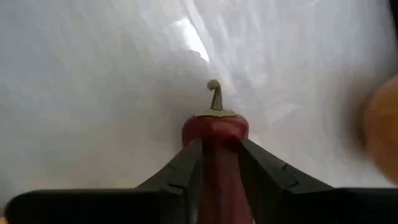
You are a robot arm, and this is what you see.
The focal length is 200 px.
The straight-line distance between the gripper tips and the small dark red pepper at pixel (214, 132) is 1.3 cm.
